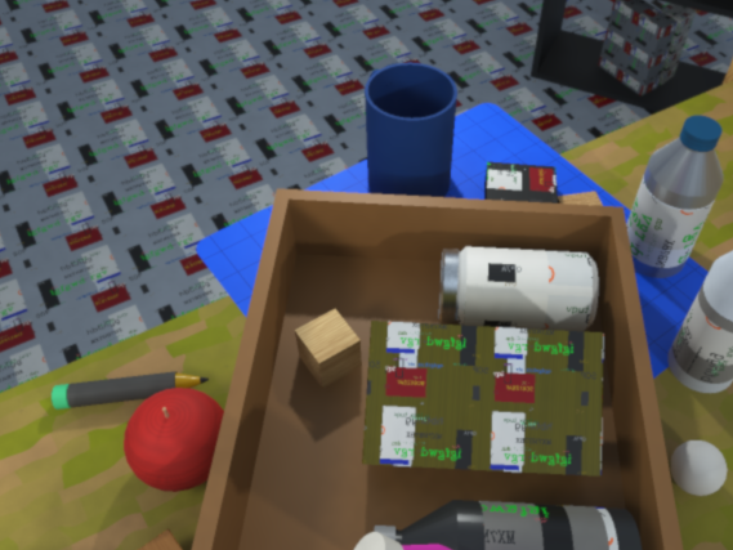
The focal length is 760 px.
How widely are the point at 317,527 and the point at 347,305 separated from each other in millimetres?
197

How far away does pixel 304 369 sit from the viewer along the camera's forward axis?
632 mm

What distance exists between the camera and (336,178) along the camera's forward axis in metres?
0.777

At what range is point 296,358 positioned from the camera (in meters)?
0.638

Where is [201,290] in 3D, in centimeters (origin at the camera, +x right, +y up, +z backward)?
(-34.9, -3.3, -165.2)

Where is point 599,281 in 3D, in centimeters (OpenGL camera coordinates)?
(20.8, -0.6, -66.4)

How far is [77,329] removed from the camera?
5.243ft

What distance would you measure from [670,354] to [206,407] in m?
0.377

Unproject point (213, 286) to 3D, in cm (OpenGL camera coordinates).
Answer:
(-32.6, -2.4, -165.8)

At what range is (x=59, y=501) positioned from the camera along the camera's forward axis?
57.2 centimetres

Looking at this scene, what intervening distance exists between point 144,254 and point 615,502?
1.366 metres

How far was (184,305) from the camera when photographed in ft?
5.339

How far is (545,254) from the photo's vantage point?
0.619 m

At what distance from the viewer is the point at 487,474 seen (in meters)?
0.567

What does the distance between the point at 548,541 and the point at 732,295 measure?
8.64 inches

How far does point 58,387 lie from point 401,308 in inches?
11.02

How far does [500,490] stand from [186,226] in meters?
1.342

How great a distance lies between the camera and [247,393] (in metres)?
0.543
